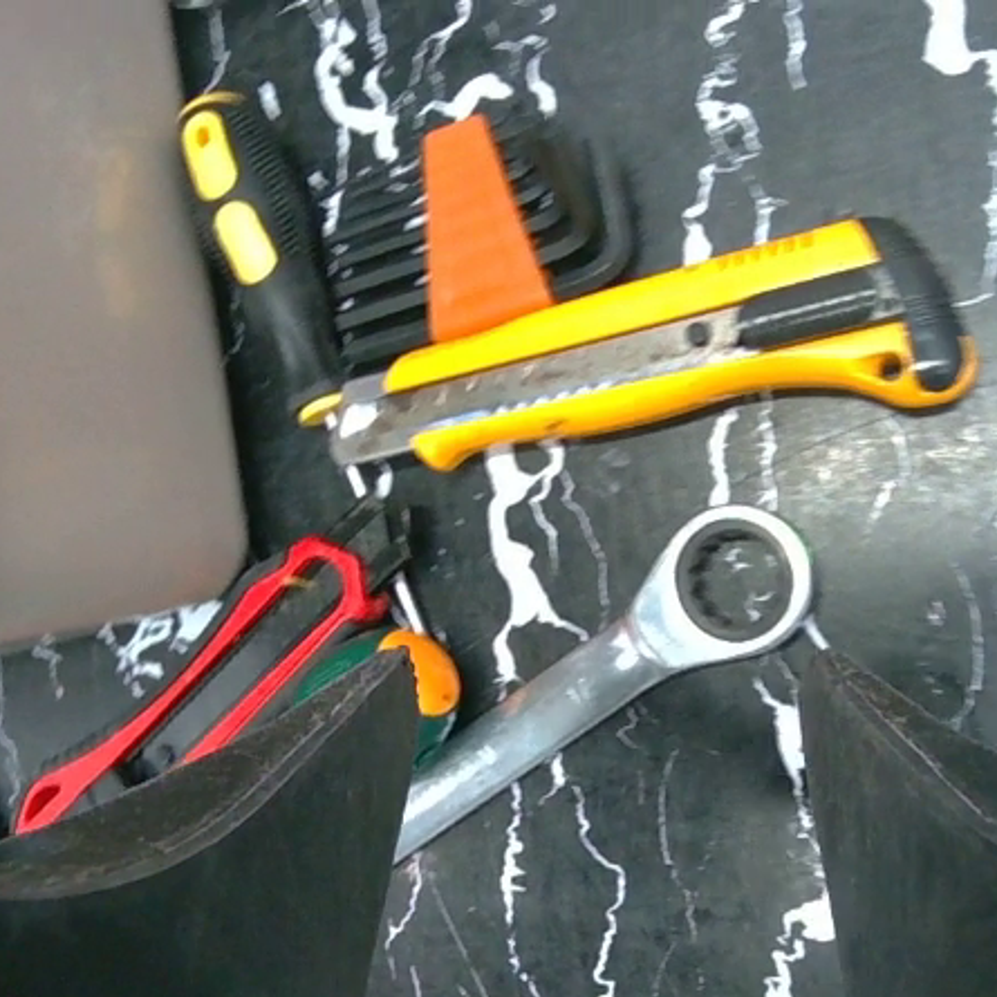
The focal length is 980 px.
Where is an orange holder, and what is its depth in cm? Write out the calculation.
Position in the image: (473, 222)
Edge pixels: (424, 137), (494, 326)
Apparent span = sqrt((494 - 424)**2 + (326 - 137)**2) = 202 px
True span ~ 4.9 cm
Depth = focal length * true span / apparent span = 980 * 4.9 / 202 = 23.8 cm
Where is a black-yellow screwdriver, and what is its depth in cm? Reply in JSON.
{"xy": [238, 222], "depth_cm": 23.1}
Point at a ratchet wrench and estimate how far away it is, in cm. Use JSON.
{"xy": [628, 650], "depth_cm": 21.4}
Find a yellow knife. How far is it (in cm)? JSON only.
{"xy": [653, 348], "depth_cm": 20.8}
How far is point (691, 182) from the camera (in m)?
0.219
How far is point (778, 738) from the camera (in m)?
0.212
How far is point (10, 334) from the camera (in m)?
0.184
